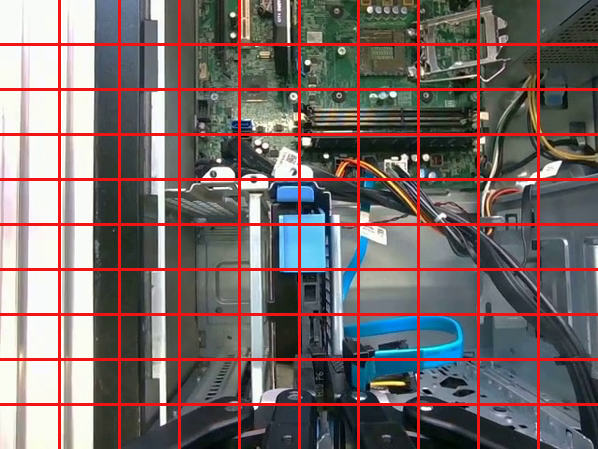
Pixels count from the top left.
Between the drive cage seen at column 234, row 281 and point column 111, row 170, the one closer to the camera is point column 111, row 170.
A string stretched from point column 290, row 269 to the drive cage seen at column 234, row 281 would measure 0.165 m.
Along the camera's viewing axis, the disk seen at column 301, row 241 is 0.166 m out.
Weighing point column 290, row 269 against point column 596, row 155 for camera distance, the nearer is point column 290, row 269.
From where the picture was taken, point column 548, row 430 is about 0.196 m away.
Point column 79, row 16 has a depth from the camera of 0.331 m.
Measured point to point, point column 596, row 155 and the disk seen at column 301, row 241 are 0.253 m apart.
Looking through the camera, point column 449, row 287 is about 0.328 m away.
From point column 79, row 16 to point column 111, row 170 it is 0.276 m.
